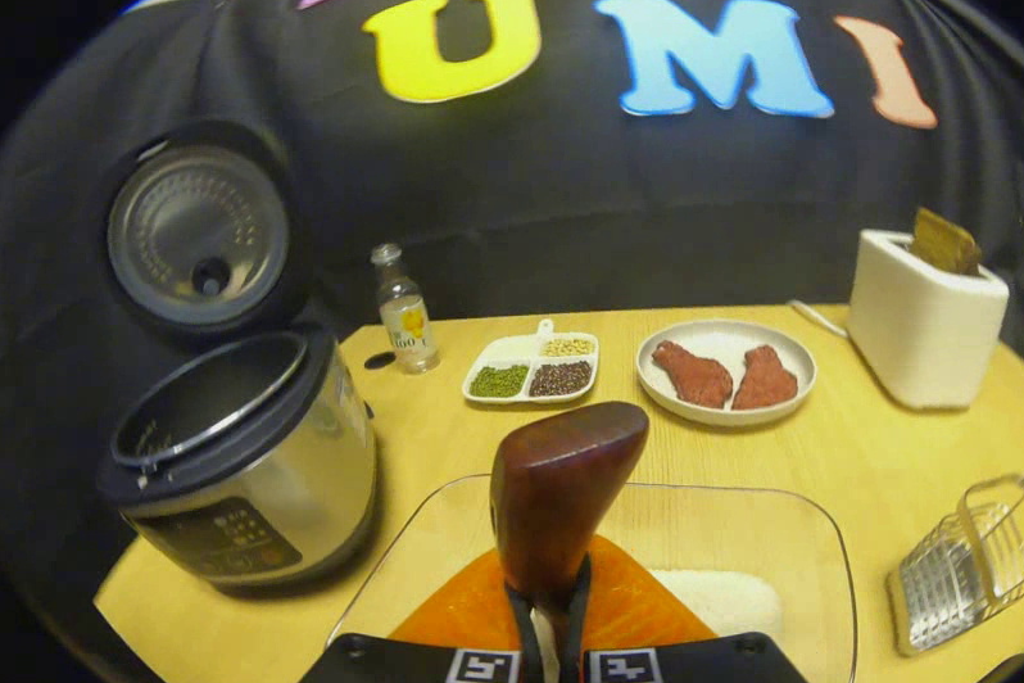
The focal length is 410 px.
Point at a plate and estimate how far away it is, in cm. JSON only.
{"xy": [512, 351], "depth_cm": 55.5}
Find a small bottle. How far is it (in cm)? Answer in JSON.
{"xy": [403, 312], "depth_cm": 50.7}
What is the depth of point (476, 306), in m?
0.736
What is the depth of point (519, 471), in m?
0.077
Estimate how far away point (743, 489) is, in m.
0.285
